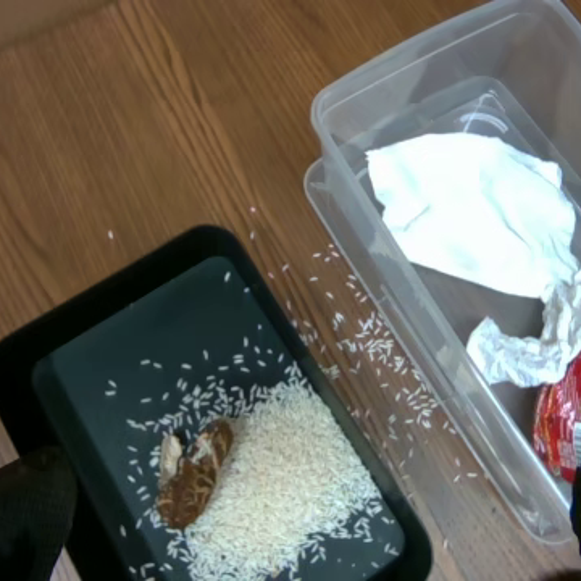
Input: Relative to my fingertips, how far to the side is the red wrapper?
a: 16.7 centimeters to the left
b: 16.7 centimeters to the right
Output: b
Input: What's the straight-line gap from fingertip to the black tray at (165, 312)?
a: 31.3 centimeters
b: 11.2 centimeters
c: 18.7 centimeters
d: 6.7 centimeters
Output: a
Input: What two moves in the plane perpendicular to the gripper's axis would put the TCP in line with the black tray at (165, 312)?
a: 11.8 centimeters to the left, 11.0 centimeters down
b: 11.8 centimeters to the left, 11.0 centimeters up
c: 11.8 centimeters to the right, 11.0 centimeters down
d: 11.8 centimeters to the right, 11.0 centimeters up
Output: a
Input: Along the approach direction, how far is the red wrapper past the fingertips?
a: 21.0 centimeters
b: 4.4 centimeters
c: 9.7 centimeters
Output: a
